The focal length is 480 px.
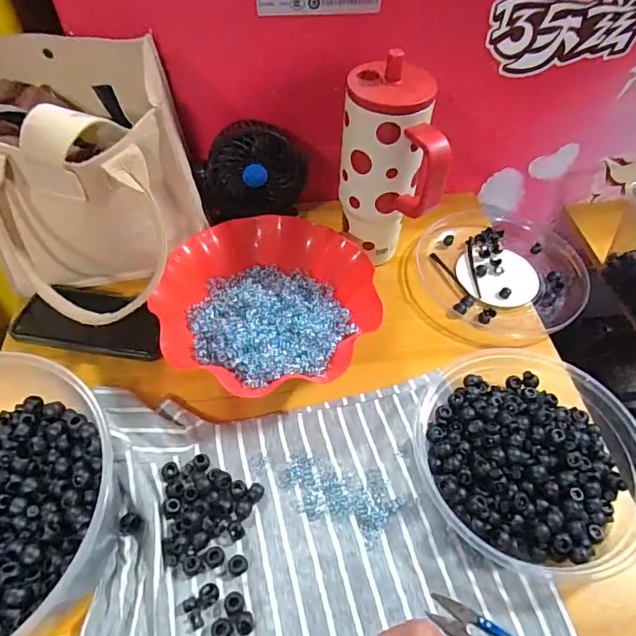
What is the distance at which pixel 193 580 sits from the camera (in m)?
0.385

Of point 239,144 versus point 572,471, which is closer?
point 572,471

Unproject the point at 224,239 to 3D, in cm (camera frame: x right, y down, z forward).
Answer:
(-10.8, -9.0, 55.8)

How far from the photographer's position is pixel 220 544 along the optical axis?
1.317ft

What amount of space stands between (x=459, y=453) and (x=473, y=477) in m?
0.023

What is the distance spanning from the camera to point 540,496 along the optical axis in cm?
40.5

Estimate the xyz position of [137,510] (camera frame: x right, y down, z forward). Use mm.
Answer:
(-151, 161, 405)

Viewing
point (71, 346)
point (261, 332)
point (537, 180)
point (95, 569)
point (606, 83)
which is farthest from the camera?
point (537, 180)

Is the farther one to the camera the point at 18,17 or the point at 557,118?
the point at 557,118

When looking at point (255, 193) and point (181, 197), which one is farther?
point (255, 193)

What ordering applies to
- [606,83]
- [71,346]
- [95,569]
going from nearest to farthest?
[95,569]
[71,346]
[606,83]

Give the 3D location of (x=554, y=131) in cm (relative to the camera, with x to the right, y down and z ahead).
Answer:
(31.7, -25.0, 64.9)

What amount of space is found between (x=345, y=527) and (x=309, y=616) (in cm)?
7.1

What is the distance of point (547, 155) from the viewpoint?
68.0 centimetres

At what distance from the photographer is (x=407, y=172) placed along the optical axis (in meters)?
0.499

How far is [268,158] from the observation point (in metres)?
0.555

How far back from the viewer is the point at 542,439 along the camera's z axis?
434 mm

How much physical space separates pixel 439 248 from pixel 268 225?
0.225m

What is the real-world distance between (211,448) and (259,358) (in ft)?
0.309

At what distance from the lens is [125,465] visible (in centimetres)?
42.9

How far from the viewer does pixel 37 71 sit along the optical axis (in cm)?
49.6

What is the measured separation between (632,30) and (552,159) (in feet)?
0.559

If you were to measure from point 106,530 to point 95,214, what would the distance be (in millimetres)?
273
